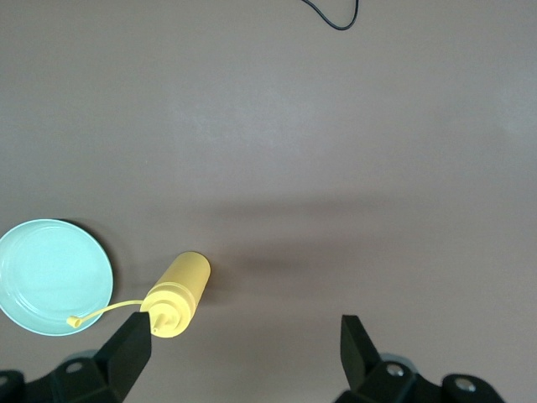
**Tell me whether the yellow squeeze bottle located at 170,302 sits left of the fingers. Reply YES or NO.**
YES

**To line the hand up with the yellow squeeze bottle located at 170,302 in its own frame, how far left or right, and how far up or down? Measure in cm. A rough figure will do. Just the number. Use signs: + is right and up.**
(-11, -9)

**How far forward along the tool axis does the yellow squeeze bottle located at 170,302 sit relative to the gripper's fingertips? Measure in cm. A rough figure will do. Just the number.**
22

